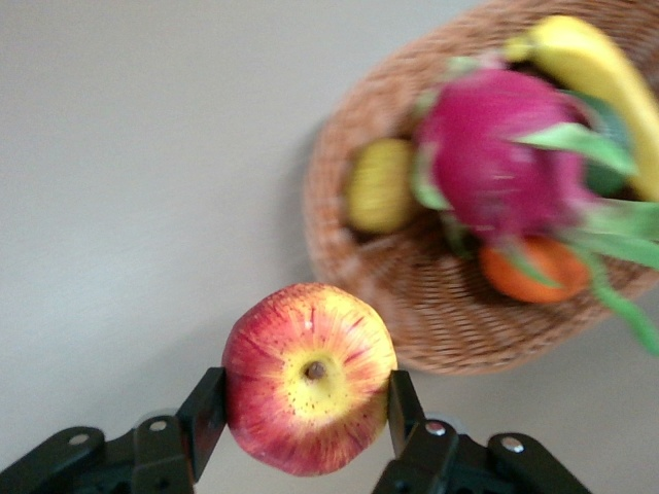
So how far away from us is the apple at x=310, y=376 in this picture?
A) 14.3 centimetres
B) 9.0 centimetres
A
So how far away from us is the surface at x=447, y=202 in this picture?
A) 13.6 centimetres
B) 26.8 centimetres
B
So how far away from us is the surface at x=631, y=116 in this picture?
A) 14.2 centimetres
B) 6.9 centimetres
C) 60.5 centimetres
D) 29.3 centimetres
D
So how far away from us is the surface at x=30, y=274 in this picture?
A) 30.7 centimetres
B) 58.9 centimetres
A
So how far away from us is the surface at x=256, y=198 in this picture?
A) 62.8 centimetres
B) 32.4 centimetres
B
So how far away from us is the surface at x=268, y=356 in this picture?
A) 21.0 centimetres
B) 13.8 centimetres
B
